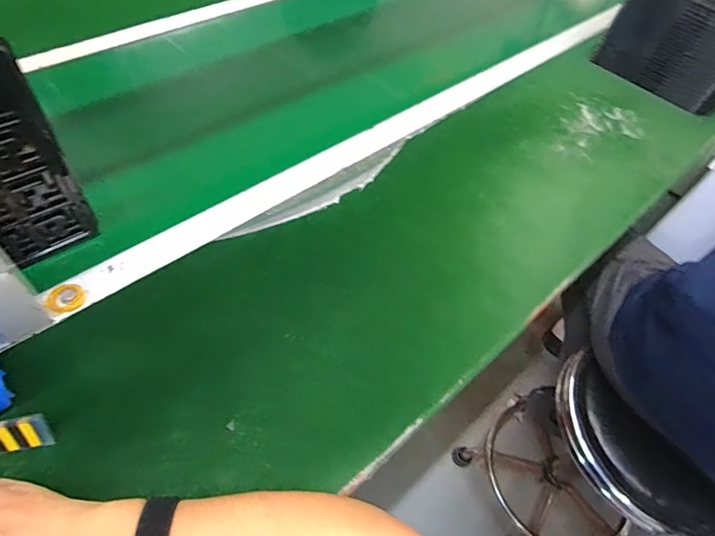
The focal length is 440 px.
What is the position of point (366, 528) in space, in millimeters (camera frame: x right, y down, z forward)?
(6, 176, 299)

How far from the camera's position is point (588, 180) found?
633 mm

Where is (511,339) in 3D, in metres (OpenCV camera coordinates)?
(0.158, 0.074, 0.470)

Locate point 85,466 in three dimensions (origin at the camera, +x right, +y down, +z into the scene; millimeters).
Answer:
(-226, 164, 350)

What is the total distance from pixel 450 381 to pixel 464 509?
2.578 ft

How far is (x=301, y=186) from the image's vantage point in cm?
57.0

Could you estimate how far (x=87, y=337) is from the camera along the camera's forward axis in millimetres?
420

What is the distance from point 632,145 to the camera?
0.70 metres

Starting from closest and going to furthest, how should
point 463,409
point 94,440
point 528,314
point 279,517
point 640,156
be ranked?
point 279,517
point 94,440
point 528,314
point 640,156
point 463,409

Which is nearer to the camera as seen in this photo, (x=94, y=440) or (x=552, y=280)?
(x=94, y=440)

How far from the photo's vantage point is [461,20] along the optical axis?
95.5 centimetres

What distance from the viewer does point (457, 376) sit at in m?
0.44

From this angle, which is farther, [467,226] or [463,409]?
[463,409]

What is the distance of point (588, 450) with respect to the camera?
706mm

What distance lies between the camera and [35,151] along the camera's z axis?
364 millimetres

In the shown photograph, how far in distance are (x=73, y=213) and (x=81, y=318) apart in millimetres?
112

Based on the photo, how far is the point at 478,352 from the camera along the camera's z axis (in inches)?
18.00

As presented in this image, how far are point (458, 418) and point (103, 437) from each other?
0.92 m

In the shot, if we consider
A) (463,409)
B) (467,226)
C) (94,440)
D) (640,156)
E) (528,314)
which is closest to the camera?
(94,440)

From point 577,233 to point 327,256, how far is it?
1.016ft

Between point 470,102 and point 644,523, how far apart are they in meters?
0.71

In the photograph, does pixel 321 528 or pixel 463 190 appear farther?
pixel 463 190

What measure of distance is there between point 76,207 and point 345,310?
304 millimetres
